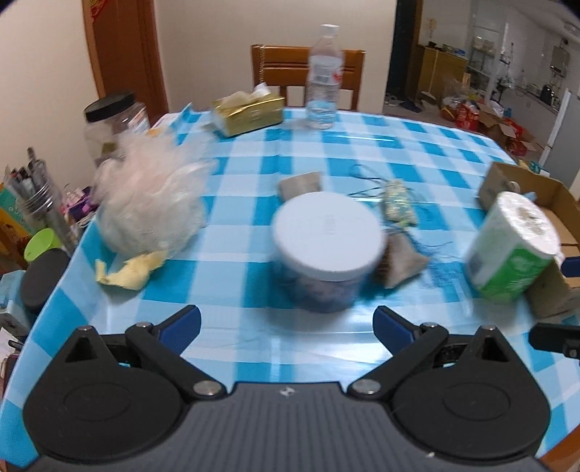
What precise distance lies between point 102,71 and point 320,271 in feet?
7.316

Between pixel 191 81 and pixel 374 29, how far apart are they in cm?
144.7

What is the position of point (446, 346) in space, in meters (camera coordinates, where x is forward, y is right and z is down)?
(0.075, 0.054, 0.035)

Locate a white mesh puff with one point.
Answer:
(152, 203)

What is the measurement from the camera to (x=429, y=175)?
418 mm

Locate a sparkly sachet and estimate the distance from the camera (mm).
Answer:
[399, 207], 329 mm

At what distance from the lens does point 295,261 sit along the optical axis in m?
0.207

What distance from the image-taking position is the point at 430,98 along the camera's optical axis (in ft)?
9.574

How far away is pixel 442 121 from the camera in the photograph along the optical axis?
2.662 metres

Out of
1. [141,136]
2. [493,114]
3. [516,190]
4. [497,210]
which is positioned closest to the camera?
[497,210]

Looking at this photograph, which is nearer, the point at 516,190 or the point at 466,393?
the point at 466,393

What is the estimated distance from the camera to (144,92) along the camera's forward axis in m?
1.612

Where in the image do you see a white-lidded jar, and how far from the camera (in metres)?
(326, 247), 0.215 metres

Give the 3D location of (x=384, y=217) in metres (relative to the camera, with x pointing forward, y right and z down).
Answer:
(0.340, 0.127, -0.034)

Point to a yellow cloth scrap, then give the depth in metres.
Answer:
[127,271], 0.244 metres

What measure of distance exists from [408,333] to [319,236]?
0.137 meters

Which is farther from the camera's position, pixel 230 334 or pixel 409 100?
pixel 409 100

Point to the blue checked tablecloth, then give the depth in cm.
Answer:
(254, 171), 40.6 cm

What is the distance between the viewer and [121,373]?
0.183 ft

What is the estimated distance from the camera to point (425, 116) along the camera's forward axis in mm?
2736

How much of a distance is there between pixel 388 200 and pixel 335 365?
223 millimetres

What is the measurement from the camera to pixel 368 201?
0.364 metres
